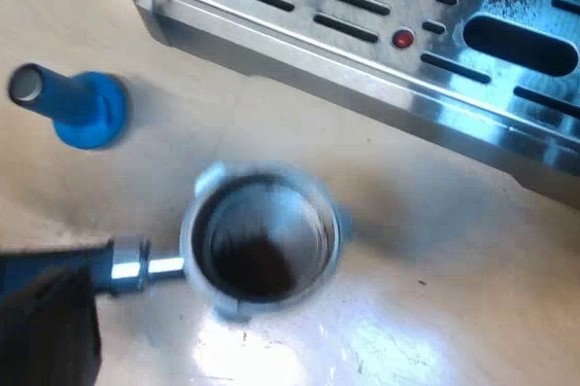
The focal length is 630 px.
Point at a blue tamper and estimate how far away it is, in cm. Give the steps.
Location: (80, 107)
Opposite edges: (12, 101), (129, 115)
Span in pixels = sqrt((129 - 12)**2 + (115 - 101)**2) = 118 px
True span ~ 7.3 cm
Distance from the camera = focal length * true span / span in pixels = 630 * 7.3 / 118 = 39.0 cm
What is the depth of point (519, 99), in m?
0.308
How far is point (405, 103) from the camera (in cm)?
32.4
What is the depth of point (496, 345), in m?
0.345
